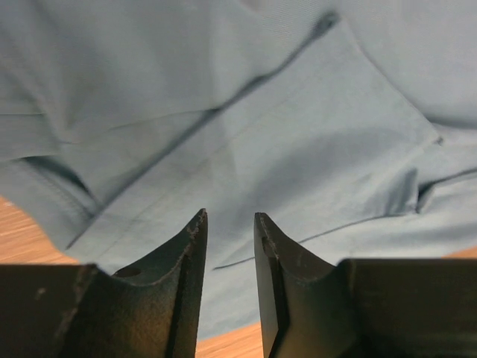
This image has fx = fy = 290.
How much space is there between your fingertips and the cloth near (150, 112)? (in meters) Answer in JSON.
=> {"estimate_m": 0.067}
